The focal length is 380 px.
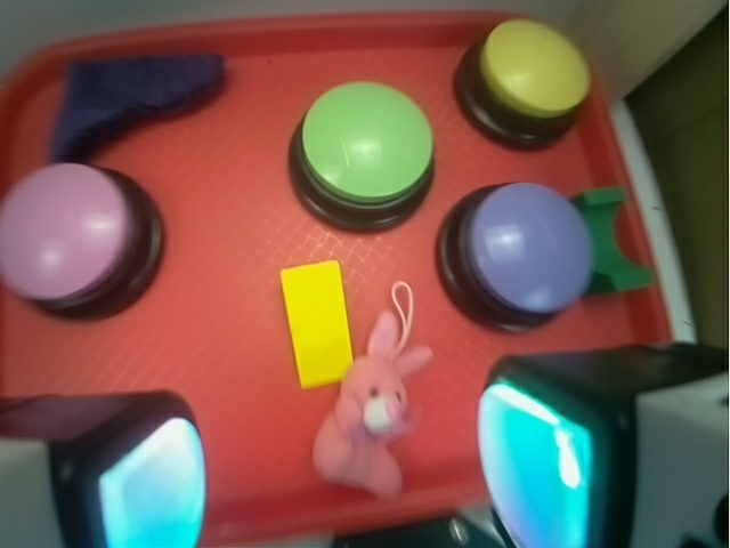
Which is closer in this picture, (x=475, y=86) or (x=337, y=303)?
(x=337, y=303)

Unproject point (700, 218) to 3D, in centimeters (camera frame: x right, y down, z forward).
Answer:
(25.5, -4.4, 24.6)

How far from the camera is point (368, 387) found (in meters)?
0.18

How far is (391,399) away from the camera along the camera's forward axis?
174mm

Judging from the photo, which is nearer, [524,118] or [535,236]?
[535,236]

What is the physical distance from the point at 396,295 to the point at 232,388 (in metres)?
0.10

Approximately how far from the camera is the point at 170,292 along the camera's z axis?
206 millimetres

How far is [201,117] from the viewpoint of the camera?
0.748 ft

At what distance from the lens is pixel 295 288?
0.19m

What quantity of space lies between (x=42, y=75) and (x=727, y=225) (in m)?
0.47

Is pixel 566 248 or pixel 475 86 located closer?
pixel 566 248

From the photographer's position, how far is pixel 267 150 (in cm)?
22.7

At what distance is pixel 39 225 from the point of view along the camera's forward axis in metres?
0.17

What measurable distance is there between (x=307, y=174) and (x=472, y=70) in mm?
134

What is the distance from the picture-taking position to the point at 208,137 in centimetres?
22.6

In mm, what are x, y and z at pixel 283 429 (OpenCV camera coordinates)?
(-33, 79, 197)

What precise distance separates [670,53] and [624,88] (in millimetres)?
39

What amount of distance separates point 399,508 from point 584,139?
0.26 m

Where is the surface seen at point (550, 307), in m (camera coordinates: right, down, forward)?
(0.108, 0.015, 0.196)

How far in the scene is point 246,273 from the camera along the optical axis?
0.21 m

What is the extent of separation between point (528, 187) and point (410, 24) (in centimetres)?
13.9
